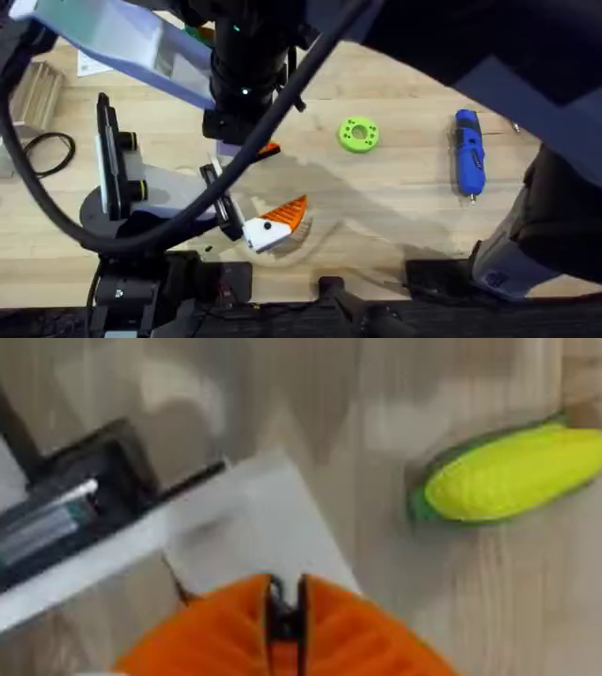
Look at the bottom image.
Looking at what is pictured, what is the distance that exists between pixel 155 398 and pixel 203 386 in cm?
2.2

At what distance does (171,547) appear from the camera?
200 mm

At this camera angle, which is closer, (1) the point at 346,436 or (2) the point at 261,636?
(2) the point at 261,636

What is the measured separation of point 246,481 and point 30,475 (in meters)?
0.051

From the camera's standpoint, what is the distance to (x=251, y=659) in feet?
0.498

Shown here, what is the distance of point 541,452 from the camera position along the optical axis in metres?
0.360

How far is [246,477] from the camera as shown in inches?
7.97

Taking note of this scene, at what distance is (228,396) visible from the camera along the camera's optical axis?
375 millimetres

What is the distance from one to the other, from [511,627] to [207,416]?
0.176 metres

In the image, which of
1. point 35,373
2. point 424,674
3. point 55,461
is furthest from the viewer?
point 35,373

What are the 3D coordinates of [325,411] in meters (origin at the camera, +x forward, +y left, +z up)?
(0.378, -0.011, 0.042)

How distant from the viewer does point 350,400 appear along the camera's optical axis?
1.239 feet

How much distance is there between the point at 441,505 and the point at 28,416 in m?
0.187

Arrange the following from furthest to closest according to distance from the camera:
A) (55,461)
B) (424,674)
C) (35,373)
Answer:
(35,373) → (55,461) → (424,674)

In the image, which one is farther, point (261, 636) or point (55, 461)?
point (55, 461)

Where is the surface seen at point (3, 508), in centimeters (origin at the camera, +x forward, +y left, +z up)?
(18.4, 6.7, -0.1)

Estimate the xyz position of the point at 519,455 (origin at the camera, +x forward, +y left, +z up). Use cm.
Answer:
(35.9, -9.2, 2.2)

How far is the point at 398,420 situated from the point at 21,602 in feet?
0.740

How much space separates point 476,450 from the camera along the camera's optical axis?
0.363 m

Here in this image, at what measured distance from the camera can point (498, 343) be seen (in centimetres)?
37.5

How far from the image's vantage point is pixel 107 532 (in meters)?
0.192

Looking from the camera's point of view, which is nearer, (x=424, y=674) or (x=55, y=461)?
(x=424, y=674)

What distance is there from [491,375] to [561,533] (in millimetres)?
82
